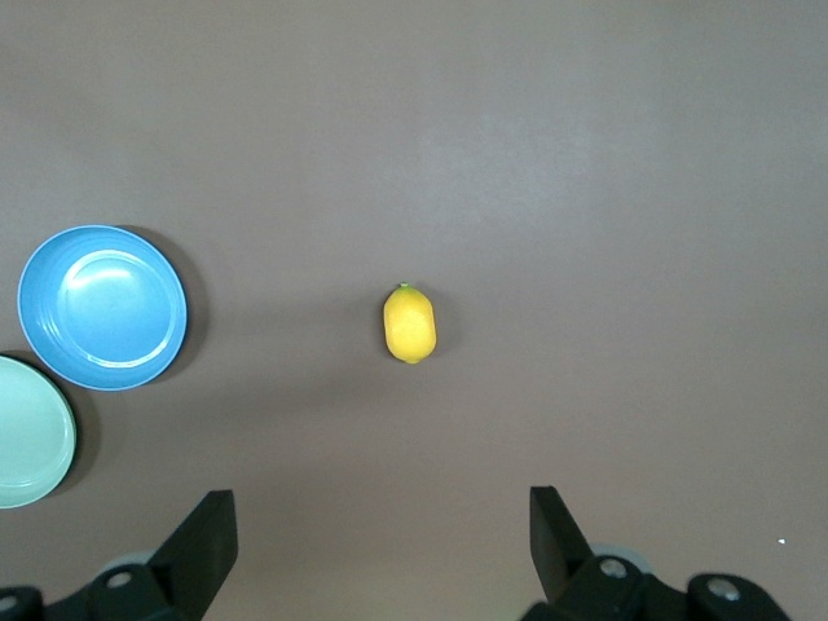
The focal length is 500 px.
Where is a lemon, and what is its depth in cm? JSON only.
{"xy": [406, 313], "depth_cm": 54.7}
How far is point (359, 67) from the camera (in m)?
0.56
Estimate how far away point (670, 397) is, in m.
0.62
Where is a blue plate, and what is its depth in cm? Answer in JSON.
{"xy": [101, 307], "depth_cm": 59.8}
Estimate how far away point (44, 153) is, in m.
0.58
